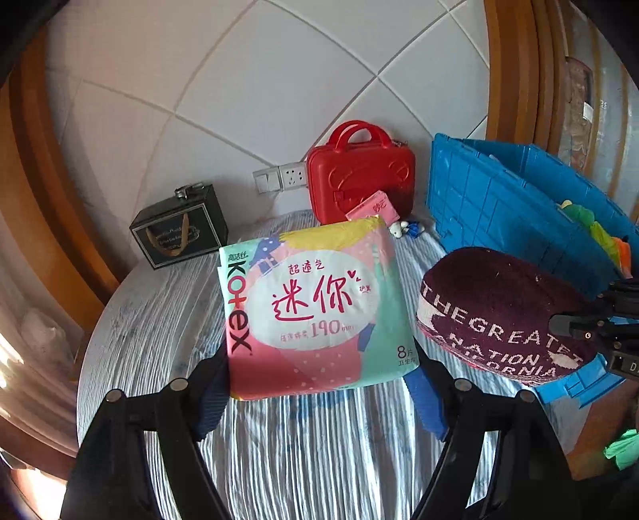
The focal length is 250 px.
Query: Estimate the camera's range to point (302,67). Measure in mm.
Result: 501
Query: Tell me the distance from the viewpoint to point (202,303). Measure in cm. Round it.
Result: 57
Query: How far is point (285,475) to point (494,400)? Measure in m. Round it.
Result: 0.38
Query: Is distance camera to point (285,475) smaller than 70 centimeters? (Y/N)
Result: Y.
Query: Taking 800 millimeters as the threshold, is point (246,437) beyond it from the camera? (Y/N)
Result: N.
